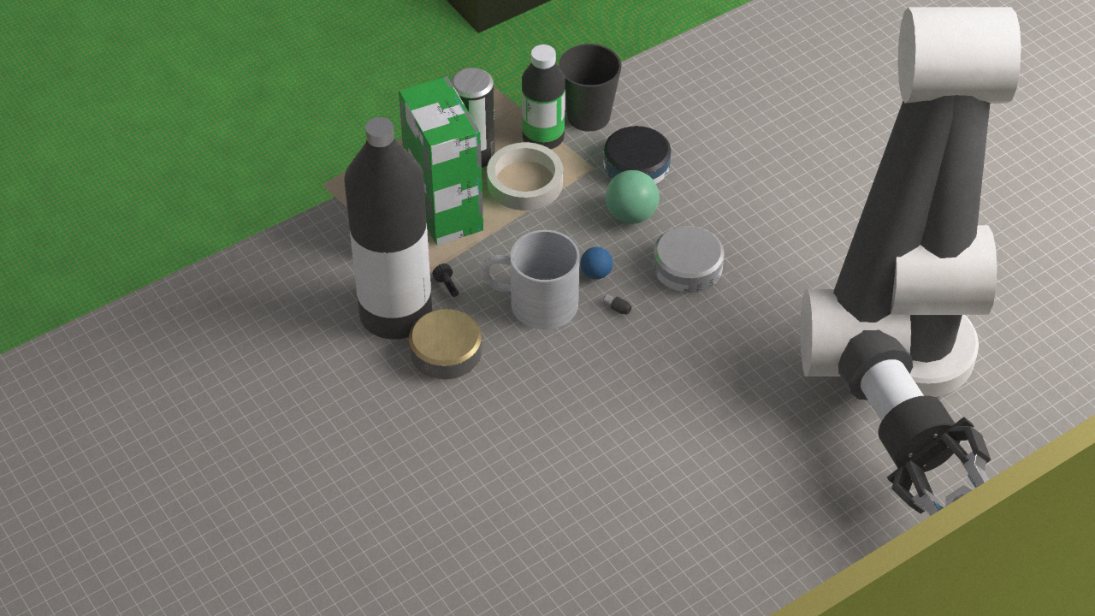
Point 537,258 has a depth from the camera of 2.34 metres.
The depth of point 251,0 minus the depth of the can at 637,152 comes out to 1.36 metres.
Weighing point 621,165 against point 767,610 for camera distance, the nearer is point 767,610.
From where the picture was taken, the bottle at 388,233 is about 2.17 metres away.
In camera coordinates, the plug at 618,304 has a depth of 2.33 metres.
